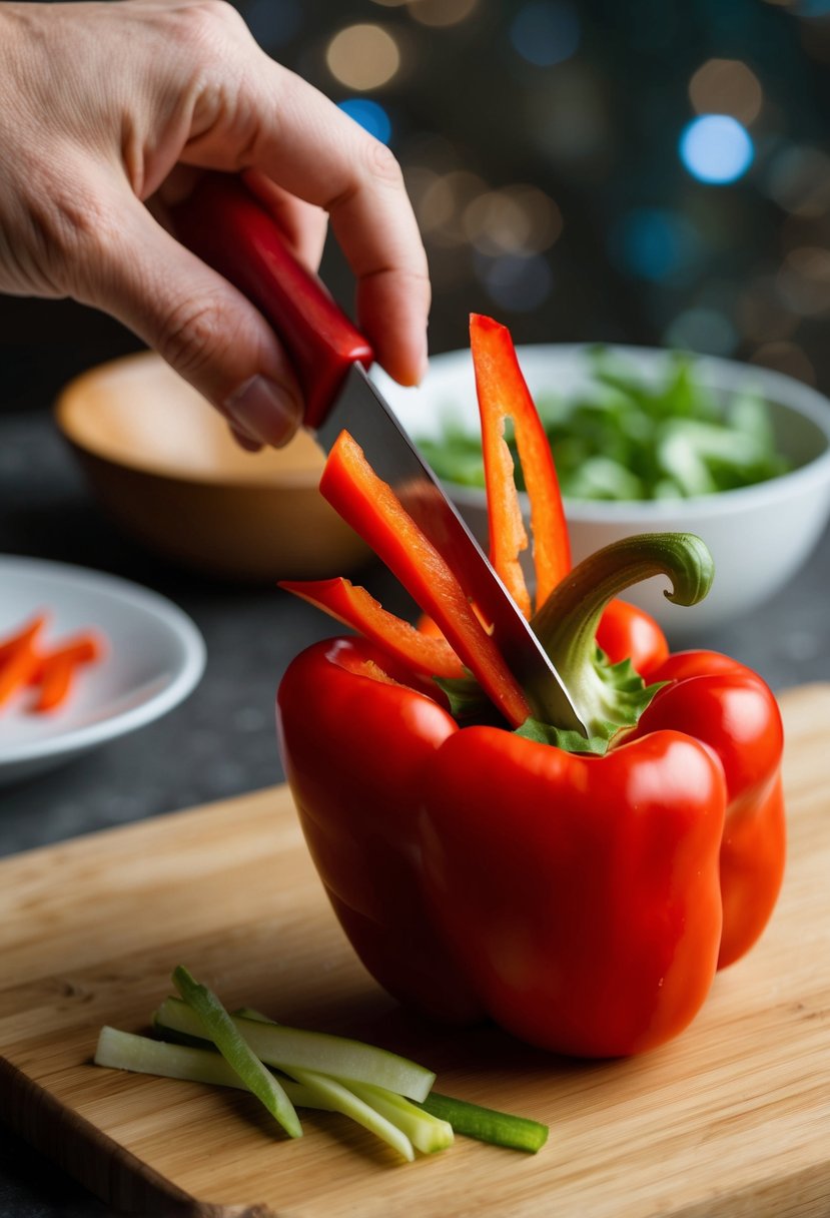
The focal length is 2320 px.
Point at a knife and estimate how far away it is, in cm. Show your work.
Pixel: (355, 407)
Edges: (199, 183), (585, 733)
Span in the image = sqrt((585 - 199)^2 + (733 - 183)^2) = 672 px
Real span: about 13.4 cm
Depth = focal length * real span / span in the image = 2320 * 13.4 / 672 = 46.3 cm
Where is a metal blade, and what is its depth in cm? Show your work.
Pixel: (448, 540)
Edges: (345, 379), (580, 729)
Span in the image = sqrt((580 - 345)^2 + (729 - 379)^2) = 422 px
Real span: about 8.0 cm
Depth = focal length * real span / span in the image = 2320 * 8.0 / 422 = 44.0 cm
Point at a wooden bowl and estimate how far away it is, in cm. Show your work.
Pixel: (201, 479)
Edges: (62, 391), (344, 571)
Span in the image = sqrt((344 - 62)^2 + (571 - 391)^2) = 335 px
Real span: about 9.6 cm
Depth = focal length * real span / span in the image = 2320 * 9.6 / 335 = 66.5 cm
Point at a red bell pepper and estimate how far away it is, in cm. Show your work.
Pixel: (541, 809)
Edges: (297, 658), (750, 941)
Span in the image = sqrt((750 - 297)^2 + (941 - 658)^2) = 534 px
Real span: about 9.6 cm
Depth = focal length * real span / span in the image = 2320 * 9.6 / 534 = 41.7 cm
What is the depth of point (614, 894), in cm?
40.9
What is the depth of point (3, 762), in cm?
52.0
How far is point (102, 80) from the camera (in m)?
0.45
